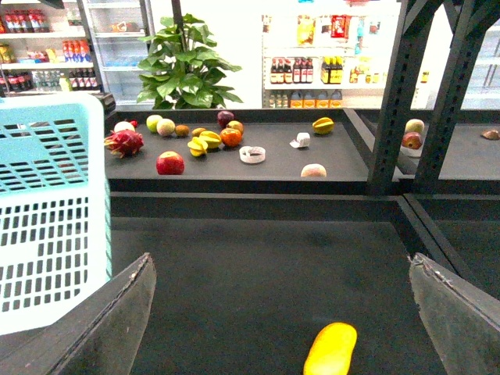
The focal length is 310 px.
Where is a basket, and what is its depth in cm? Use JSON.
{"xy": [47, 218], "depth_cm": 47.0}
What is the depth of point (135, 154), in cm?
121.0
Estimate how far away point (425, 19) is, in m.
0.579
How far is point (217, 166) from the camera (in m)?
1.110
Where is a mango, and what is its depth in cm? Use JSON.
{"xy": [330, 350], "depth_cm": 47.7}
